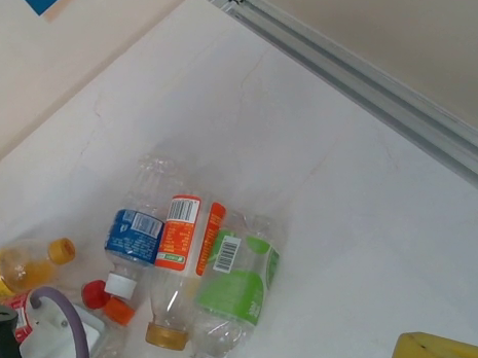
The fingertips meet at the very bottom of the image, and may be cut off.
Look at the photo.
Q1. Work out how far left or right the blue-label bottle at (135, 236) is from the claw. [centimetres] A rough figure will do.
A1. left 6 centimetres

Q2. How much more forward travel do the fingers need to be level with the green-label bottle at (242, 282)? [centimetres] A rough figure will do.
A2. 22 centimetres

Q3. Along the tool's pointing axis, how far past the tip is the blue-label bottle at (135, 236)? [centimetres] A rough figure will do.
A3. 29 centimetres

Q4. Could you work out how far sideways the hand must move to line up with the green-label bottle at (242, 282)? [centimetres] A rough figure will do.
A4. right 5 centimetres

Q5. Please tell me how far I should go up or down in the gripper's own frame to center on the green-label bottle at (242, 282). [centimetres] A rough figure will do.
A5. down 15 centimetres

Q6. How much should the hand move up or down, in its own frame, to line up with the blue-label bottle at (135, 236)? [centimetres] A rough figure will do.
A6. down 14 centimetres

